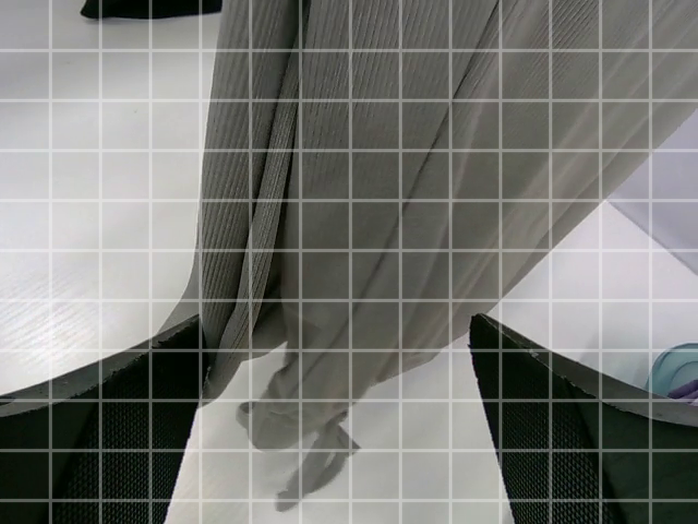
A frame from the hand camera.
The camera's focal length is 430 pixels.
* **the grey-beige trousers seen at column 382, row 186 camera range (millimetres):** 105
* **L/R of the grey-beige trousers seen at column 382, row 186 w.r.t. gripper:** right
